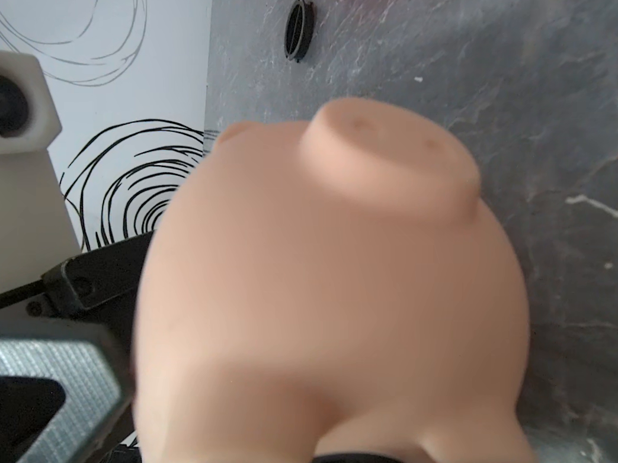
### Could you estimate how far the surface at (27,116) is from the camera?
Approx. 163 millimetres

### Does the surface at (325,187) fall at a range of less than 100 millimetres from the camera?
Yes

### The surface at (562,368) and the surface at (155,356): which one is nearer to the camera?
The surface at (155,356)

### I need to know if the surface at (240,384) is closer than 200 millimetres to the camera.
Yes

### how far away is the surface at (617,449) from the camera in this shot
Approx. 84 millimetres

